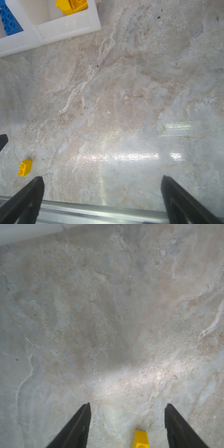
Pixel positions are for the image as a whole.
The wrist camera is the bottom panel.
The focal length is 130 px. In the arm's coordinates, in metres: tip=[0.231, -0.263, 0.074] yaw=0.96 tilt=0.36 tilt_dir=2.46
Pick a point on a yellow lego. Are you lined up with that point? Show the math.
Yellow lego: pixel (140, 439)
Where the gripper would land: (125, 376)
Error right in the picture: about 0.019 m
Error up in the picture: about -0.074 m
Picture right, in the arm's axes = (cos(yaw), sin(yaw)) = (cos(0.96), sin(0.96)) = (0.574, 0.819)
Picture up, in the arm's axes = (-sin(yaw), cos(yaw)) = (-0.819, 0.574)
Move = error right * picture right + error up * picture up = 0.019 * (0.574, 0.819) + (-0.074) * (-0.819, 0.574) = (0.072, -0.027) m
Goal = tip + move = (0.231, -0.263) + (0.072, -0.027) = (0.303, -0.290) m
Distance to move = sqrt(0.072^2 + (-0.027)^2) = 0.077 m
Lined up (within 0.02 m)? 0.077 >= 0.02, so no
